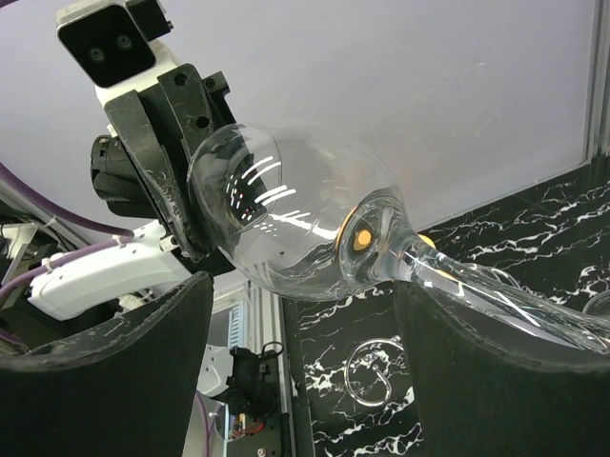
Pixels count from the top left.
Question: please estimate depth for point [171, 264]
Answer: About 0.371 m

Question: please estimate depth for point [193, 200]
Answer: About 0.184 m

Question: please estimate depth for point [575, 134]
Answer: About 0.733 m

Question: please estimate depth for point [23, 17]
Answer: About 0.503 m

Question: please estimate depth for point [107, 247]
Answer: About 0.393 m

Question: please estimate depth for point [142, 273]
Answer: About 0.381 m

